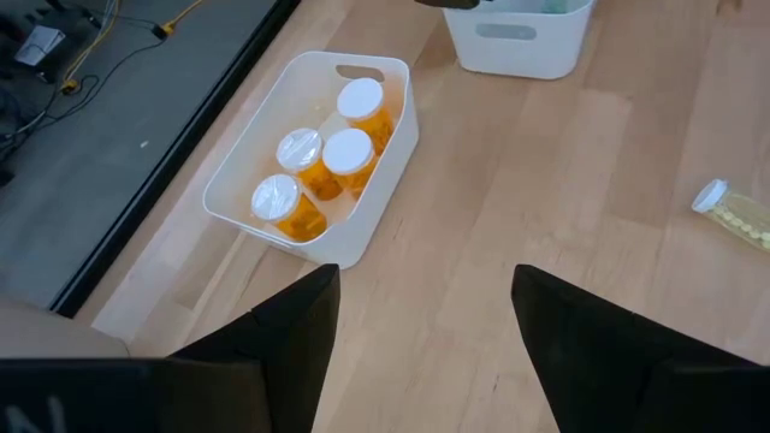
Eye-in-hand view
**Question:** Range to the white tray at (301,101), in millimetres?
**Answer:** 430

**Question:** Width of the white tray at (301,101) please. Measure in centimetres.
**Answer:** 15.8

